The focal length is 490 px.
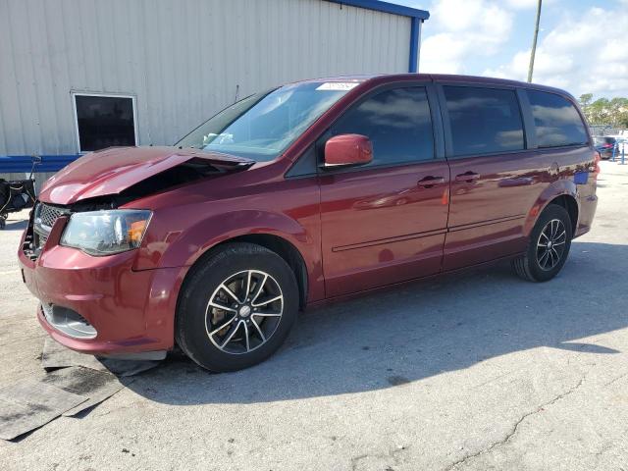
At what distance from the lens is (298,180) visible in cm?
309

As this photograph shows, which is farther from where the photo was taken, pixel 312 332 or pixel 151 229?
pixel 312 332

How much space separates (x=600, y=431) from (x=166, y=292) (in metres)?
2.37

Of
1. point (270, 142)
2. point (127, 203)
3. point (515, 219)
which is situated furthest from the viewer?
point (515, 219)

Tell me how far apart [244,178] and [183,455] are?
5.02ft

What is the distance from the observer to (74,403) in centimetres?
264

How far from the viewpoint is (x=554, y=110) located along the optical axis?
4.82 meters

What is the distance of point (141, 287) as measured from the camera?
8.54 ft

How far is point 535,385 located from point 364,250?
135 cm

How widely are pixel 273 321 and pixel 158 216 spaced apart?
102cm

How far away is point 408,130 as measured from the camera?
3645 millimetres

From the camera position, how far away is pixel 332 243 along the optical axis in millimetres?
3244

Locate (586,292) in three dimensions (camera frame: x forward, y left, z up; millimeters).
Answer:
(4602, -2574, -543)

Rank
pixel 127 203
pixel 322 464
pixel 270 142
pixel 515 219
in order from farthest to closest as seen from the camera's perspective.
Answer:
pixel 515 219 > pixel 270 142 > pixel 127 203 > pixel 322 464

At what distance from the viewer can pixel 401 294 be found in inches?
177

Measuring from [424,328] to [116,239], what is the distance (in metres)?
2.33

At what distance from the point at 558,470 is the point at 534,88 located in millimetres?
3634

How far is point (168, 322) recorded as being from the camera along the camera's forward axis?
271 cm

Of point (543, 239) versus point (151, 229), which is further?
point (543, 239)

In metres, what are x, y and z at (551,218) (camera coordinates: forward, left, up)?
(4.73, -2.31, 0.17)

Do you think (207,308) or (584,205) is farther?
(584,205)

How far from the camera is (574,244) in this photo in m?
6.70

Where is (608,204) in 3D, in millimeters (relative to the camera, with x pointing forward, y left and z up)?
(10508, -6364, 667)
